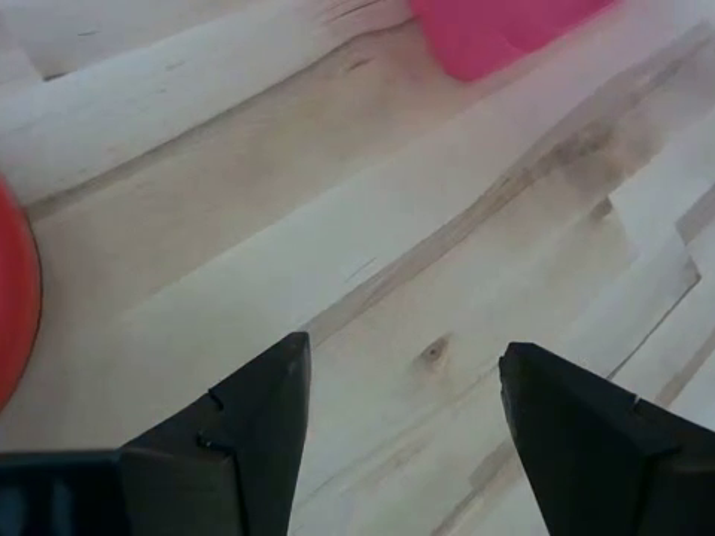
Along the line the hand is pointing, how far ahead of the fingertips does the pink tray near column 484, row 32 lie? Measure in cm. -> 14.7 cm
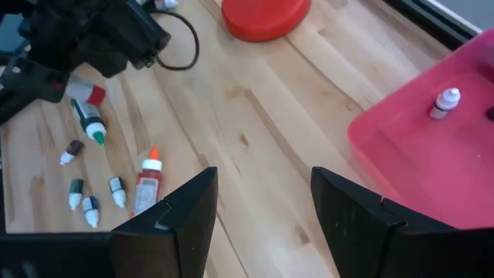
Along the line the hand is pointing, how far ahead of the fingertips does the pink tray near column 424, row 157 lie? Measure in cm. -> 15.8 cm
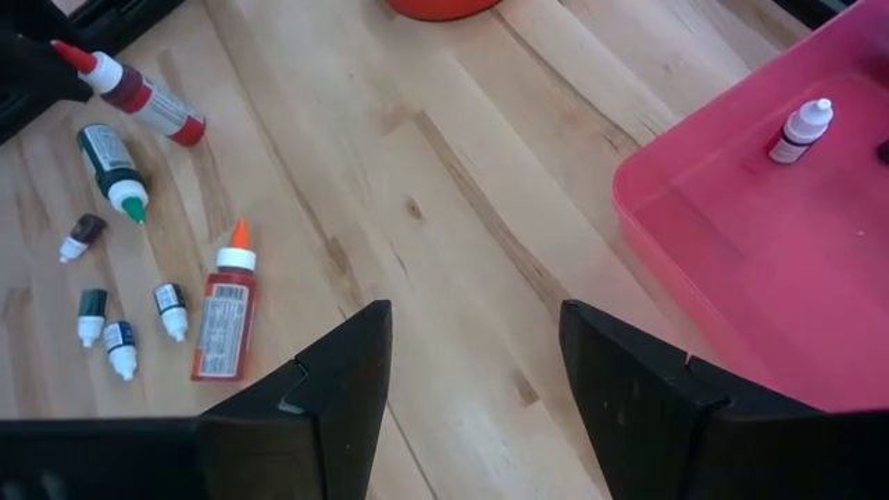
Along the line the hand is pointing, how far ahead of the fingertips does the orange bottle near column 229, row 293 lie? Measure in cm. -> 19.3 cm
